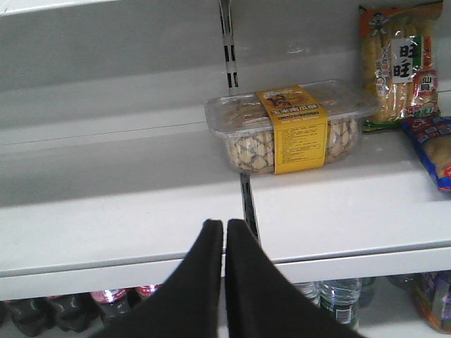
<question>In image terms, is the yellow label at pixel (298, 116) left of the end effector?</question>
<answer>no</answer>
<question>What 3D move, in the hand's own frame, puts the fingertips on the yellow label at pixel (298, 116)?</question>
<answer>right: 107 millimetres, then down: 55 millimetres, then forward: 390 millimetres</answer>
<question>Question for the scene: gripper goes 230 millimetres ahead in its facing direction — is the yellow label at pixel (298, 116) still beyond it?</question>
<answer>yes</answer>
